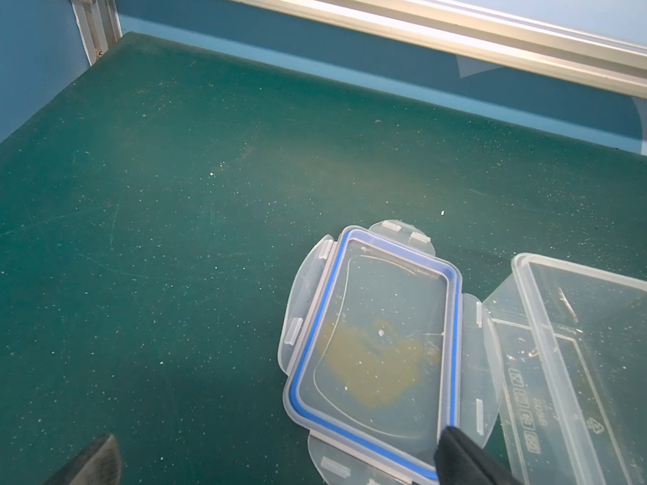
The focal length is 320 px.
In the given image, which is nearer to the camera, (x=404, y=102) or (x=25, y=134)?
(x=25, y=134)

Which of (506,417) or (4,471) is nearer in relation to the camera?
(4,471)

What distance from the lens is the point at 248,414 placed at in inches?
5.92

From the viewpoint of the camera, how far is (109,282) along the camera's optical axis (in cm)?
17.0

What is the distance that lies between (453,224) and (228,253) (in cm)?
18.1

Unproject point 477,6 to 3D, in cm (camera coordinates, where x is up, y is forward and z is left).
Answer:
(21.7, 34.5, -14.8)

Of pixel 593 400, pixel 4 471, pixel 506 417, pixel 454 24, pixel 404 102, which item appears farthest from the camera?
pixel 404 102

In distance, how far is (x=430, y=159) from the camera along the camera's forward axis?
1.059 ft

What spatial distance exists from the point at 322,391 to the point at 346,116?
0.260 metres

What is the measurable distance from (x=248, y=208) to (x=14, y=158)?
18.0 centimetres

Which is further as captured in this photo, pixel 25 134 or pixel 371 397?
pixel 25 134

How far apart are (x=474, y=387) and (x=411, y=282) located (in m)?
0.066

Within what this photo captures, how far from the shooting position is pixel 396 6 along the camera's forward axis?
12.55 inches

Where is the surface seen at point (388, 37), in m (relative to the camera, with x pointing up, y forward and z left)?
(0.200, 0.351, -0.064)

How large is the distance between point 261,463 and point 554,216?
30.9 centimetres

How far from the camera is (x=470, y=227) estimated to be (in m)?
0.275

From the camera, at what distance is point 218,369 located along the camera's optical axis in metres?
0.159

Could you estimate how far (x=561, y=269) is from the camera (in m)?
0.206

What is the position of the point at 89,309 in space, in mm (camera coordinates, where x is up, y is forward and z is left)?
(-35, 159, 131)

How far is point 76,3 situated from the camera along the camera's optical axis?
0.309m

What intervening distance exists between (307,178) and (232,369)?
156mm

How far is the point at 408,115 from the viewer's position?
36.7 cm

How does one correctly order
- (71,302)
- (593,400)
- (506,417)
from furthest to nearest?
(593,400) > (506,417) > (71,302)
